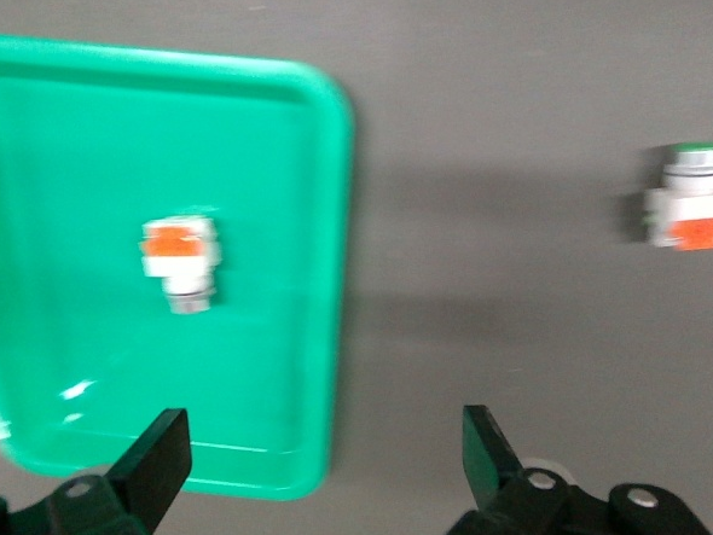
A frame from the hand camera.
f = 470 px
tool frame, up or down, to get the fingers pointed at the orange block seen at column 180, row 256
up
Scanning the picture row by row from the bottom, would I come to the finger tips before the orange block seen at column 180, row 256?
yes
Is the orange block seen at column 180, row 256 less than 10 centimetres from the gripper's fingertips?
no
